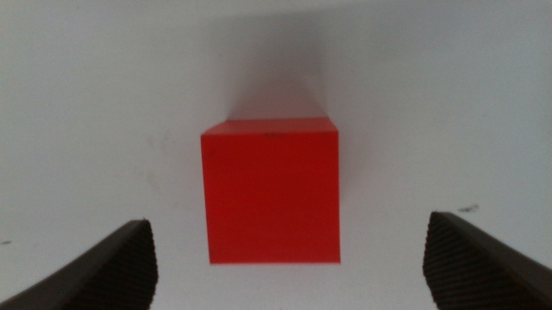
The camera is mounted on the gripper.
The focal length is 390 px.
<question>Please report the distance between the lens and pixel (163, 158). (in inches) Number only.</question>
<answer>7.6</answer>
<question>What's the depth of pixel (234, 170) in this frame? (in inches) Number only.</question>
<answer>5.6</answer>
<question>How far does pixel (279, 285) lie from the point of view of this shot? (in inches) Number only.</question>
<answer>8.0</answer>
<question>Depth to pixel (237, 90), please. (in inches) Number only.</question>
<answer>7.2</answer>
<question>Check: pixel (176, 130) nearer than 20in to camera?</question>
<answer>Yes</answer>
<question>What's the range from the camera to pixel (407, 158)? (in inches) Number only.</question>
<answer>7.3</answer>
